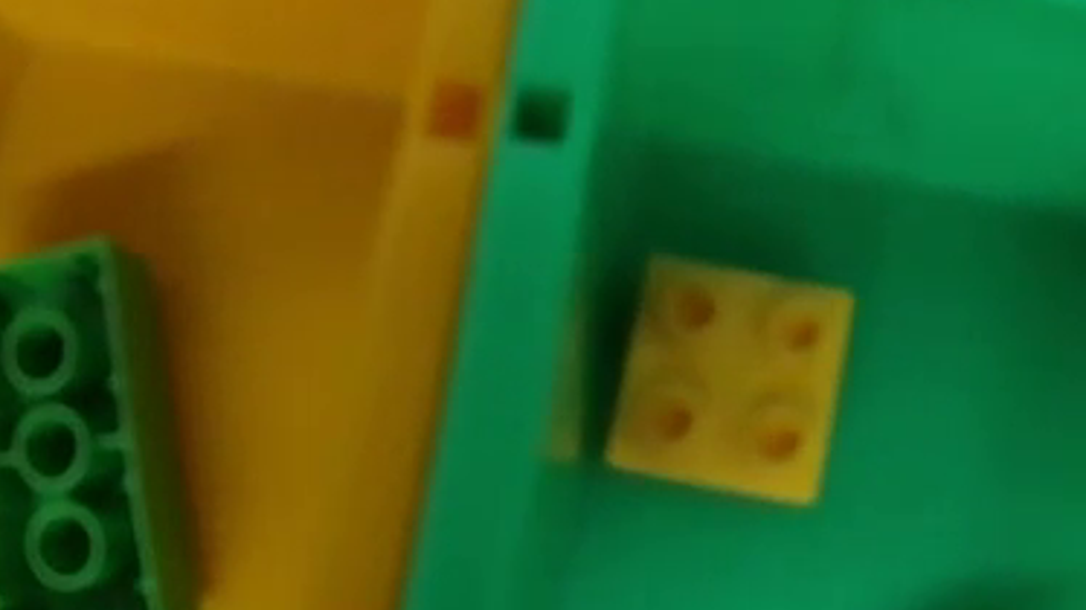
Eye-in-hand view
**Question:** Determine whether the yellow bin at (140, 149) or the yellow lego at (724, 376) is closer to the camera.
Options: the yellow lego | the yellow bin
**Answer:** the yellow lego

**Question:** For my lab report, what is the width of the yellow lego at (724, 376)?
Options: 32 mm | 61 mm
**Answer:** 32 mm

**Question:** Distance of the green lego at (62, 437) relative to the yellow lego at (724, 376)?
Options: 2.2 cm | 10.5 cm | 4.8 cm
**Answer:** 10.5 cm

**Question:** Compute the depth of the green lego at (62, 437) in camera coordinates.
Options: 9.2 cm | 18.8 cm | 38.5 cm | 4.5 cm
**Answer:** 18.8 cm

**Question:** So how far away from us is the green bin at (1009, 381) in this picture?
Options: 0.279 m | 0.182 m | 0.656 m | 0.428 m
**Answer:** 0.182 m

